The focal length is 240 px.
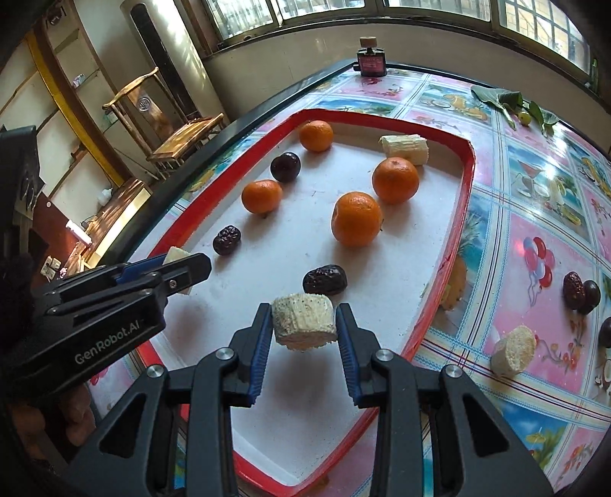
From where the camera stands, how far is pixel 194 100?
131.3 centimetres

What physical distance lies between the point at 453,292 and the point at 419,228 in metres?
0.054

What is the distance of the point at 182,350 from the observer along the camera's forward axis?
0.496 feet

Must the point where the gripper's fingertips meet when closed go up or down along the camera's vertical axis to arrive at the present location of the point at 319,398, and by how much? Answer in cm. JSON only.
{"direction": "down", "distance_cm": 4.7}

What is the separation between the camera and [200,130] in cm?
110.3

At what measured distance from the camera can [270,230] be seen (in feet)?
0.625

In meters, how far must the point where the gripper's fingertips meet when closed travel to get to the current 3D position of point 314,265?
0.044

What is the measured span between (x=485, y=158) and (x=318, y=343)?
0.825 feet

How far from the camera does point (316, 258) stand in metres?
0.166

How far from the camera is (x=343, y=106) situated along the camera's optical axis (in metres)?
0.296

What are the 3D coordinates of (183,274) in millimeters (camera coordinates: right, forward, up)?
(-69, 124, -13)

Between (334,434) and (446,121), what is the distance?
0.346 m

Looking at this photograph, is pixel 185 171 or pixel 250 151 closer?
pixel 250 151

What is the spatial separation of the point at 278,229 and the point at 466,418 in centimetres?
17.4

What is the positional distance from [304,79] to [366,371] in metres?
0.533

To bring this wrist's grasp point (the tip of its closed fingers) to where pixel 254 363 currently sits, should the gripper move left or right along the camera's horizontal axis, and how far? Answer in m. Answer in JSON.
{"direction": "left", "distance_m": 0.018}

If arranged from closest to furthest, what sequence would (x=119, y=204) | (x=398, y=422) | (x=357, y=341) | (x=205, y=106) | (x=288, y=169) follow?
1. (x=398, y=422)
2. (x=357, y=341)
3. (x=288, y=169)
4. (x=119, y=204)
5. (x=205, y=106)

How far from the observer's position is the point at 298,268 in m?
0.165

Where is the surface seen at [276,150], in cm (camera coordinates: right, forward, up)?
(-3.0, 24.7, 11.4)

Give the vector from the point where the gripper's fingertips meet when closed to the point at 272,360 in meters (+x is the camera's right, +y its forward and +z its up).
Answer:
(-0.020, 0.005, -0.031)

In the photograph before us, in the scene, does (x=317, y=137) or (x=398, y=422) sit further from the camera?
(x=317, y=137)

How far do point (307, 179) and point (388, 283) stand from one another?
0.409ft

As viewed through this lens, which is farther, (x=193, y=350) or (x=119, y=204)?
(x=119, y=204)

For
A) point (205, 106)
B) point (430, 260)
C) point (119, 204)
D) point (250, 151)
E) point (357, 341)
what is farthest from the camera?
point (205, 106)

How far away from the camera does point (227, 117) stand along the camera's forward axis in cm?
168.7

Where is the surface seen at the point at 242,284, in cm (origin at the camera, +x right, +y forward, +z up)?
(-4.5, 16.9, -2.4)

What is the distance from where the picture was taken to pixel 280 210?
200 mm
